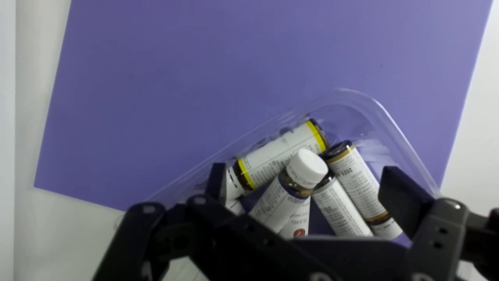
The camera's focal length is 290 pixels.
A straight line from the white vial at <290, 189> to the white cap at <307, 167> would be 1.9 cm long.
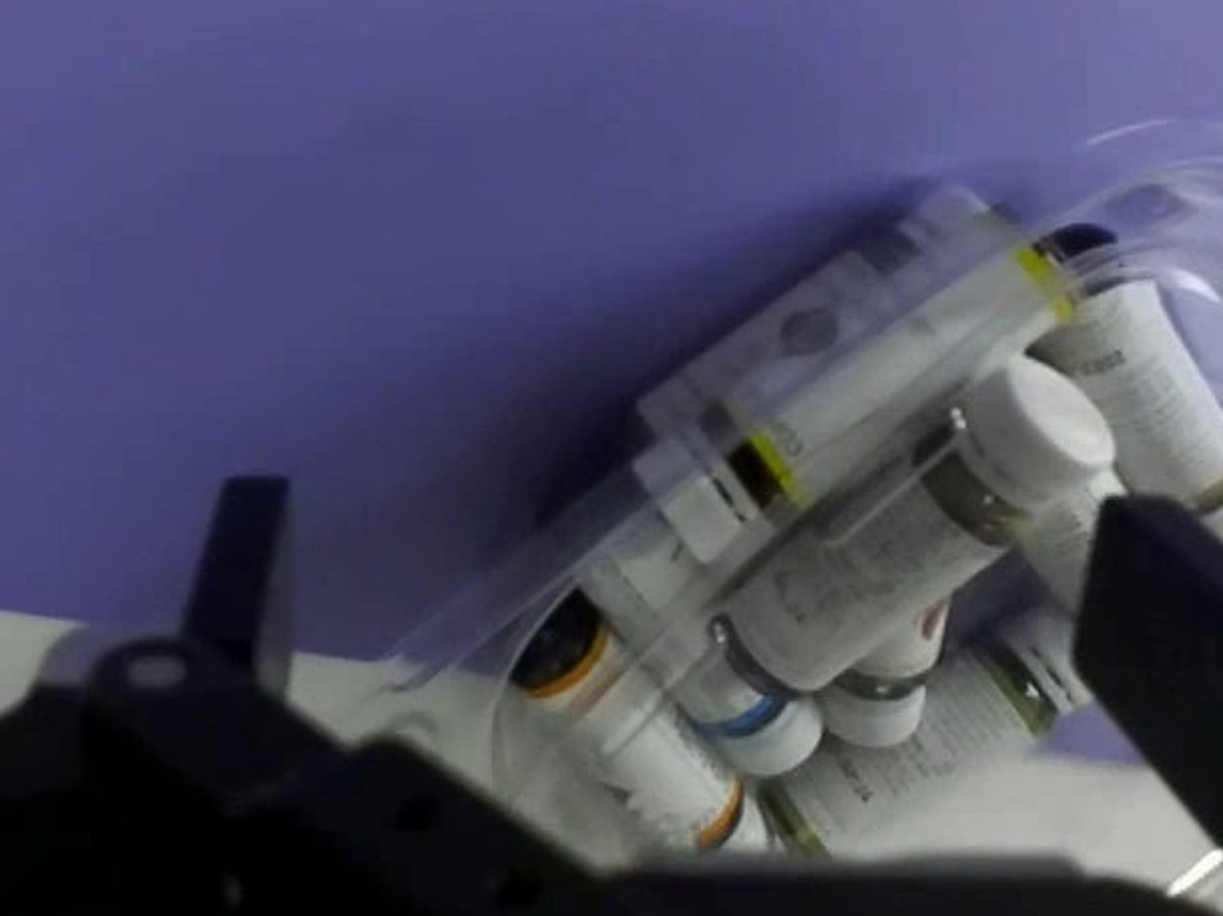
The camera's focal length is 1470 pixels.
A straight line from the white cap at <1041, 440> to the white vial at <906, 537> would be 2.8 cm long.
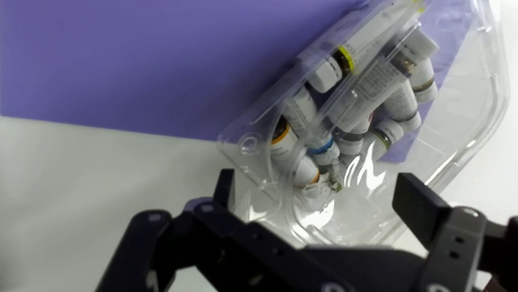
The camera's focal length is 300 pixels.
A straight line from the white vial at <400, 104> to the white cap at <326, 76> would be 10.0 cm long.
